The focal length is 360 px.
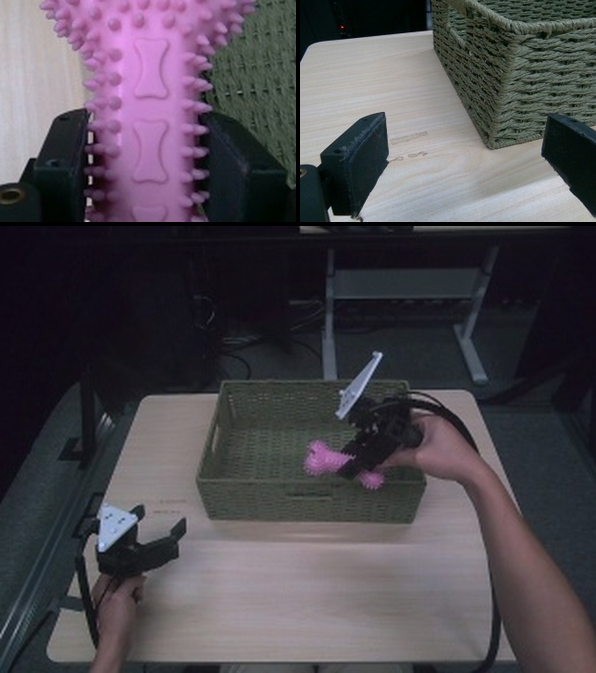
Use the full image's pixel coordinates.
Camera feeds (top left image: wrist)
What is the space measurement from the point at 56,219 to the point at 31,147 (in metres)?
0.225

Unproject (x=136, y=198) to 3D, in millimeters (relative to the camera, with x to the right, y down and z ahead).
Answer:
(-3, 18, 73)

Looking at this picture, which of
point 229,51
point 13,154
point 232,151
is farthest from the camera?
point 229,51

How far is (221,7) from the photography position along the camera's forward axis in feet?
0.268

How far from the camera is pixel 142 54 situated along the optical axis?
7.7cm

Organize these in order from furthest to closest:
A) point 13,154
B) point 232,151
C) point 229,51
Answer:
1. point 229,51
2. point 13,154
3. point 232,151

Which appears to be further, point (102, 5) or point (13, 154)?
point (13, 154)

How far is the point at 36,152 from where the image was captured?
0.909 feet

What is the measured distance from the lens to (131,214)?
0.073m

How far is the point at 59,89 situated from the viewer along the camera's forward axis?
28.8cm

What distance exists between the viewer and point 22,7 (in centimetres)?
30.2

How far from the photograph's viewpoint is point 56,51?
0.967 ft

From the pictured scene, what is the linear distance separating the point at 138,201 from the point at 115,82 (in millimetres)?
25

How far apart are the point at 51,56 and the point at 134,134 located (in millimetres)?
238

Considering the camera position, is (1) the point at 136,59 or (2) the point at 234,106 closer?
(1) the point at 136,59

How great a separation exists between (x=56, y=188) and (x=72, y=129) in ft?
0.063

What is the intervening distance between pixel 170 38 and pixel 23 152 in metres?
0.229

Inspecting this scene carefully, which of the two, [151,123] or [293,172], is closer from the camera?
[151,123]

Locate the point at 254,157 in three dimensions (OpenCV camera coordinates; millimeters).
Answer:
(20, 9, 72)

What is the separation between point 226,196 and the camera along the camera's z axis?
0.076 meters

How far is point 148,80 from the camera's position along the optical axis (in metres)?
0.076

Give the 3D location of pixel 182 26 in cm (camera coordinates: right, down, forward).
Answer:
(0.7, -1.8, 7.7)

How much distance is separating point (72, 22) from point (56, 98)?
215 millimetres
